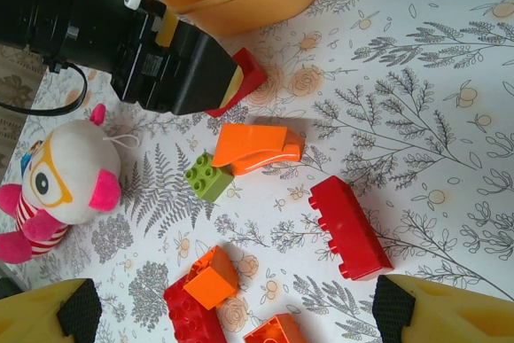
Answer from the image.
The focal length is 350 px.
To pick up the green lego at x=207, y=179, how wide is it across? 3.5cm
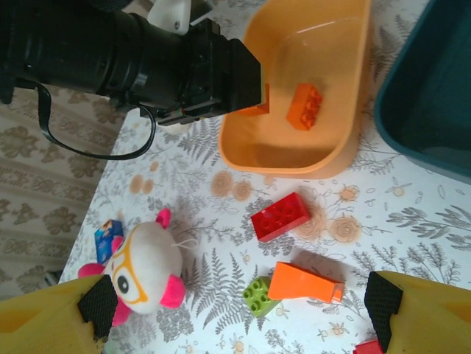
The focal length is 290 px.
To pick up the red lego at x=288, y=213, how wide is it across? 3.4cm
